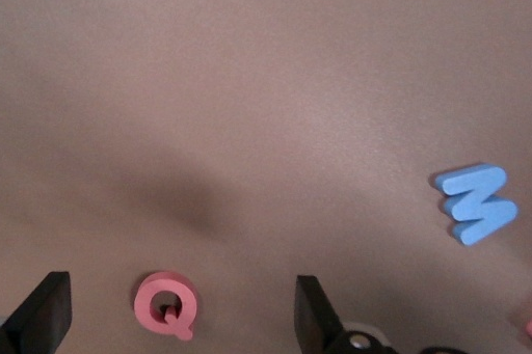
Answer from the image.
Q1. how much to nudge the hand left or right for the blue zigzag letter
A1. 14.4 centimetres right.

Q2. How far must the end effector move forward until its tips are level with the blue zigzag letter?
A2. 4.0 centimetres.

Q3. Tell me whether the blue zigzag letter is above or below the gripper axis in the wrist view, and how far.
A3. 2.8 centimetres up.

